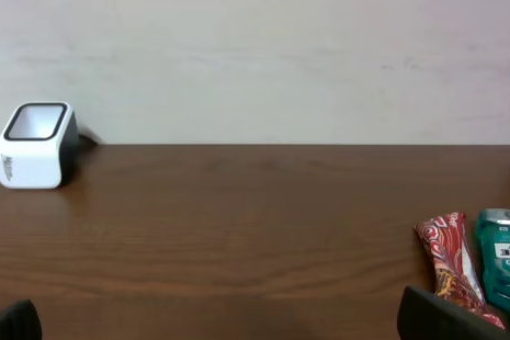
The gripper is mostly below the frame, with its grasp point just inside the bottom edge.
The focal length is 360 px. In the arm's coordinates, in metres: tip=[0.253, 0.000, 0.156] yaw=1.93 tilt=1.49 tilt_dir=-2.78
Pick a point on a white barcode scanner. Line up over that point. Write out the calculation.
White barcode scanner: at (35, 147)
Going straight down, the gripper lands: below the picture
Offset right in the picture ≈ -0.228 m
Offset up in the picture ≈ 0.361 m
Picture right, in the arm's axes = (cos(yaw), sin(yaw)) = (cos(1.93), sin(1.93)) = (-0.352, 0.936)
Picture up, in the arm's axes = (-sin(yaw), cos(yaw)) = (-0.936, -0.352)
Move = offset right × picture right + offset up × picture up = -0.228 × (-0.352, 0.936) + 0.361 × (-0.936, -0.352) = (-0.258, -0.340) m
Goal = tip + move = (0.253, 0.000) + (-0.258, -0.340) = (-0.005, -0.340) m
Length of the move = √((-0.258)² + (-0.340)²) = 0.427 m
Lined up before the move (within 0.02 m)? 0.427 ≥ 0.02, so no
